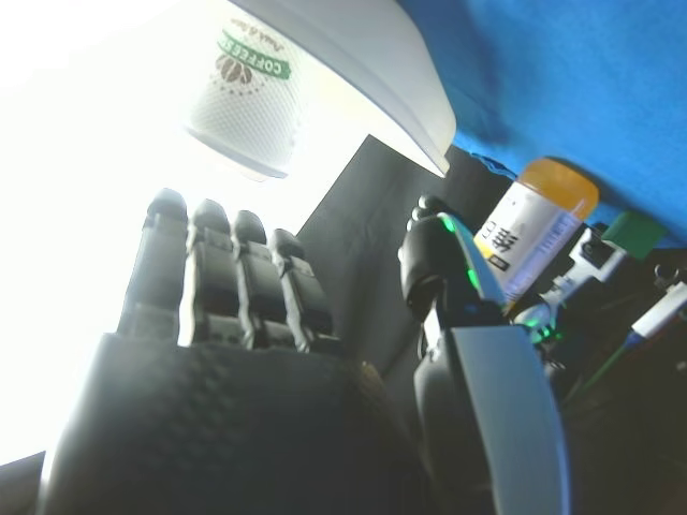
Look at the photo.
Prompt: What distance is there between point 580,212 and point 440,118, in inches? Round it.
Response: approx. 5 in

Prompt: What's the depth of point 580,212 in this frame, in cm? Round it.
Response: approx. 27 cm

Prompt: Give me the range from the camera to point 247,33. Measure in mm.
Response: approx. 203 mm

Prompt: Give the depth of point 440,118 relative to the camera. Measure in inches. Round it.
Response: approx. 10 in

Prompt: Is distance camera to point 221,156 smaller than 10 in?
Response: yes

